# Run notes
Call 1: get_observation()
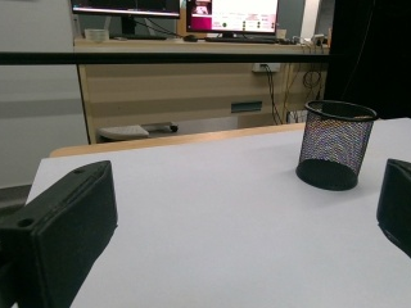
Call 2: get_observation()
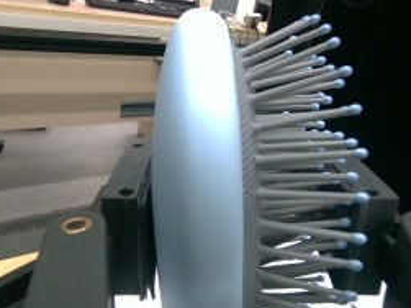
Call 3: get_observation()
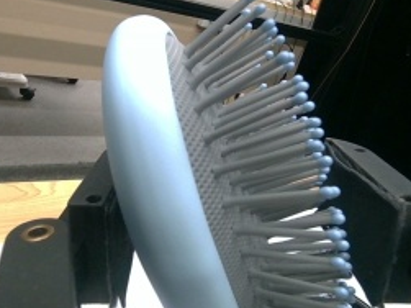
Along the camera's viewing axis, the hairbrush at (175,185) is 63 millimeters out.
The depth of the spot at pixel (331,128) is 1437 millimeters.
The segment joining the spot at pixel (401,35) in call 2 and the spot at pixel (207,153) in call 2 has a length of 1360 millimeters.
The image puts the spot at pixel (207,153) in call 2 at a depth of 68 millimeters.
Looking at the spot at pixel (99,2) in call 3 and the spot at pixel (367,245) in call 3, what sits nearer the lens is the spot at pixel (367,245) in call 3.
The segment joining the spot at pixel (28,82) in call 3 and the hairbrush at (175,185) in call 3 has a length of 2003 millimeters.
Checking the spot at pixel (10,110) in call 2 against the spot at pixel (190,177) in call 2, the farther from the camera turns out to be the spot at pixel (10,110) in call 2.
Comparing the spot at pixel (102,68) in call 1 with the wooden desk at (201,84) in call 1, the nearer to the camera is the spot at pixel (102,68) in call 1.
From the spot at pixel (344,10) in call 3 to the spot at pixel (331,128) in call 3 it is 445 millimeters.
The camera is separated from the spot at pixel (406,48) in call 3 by 1308 millimeters.
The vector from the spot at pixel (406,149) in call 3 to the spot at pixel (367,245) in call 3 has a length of 1419 millimeters.
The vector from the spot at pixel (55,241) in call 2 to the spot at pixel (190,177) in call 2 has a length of 29 millimeters.
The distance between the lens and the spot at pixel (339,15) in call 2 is 1297 millimeters.
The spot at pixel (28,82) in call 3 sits 1806 millimeters from the camera.
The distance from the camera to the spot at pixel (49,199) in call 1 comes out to 68 millimeters.
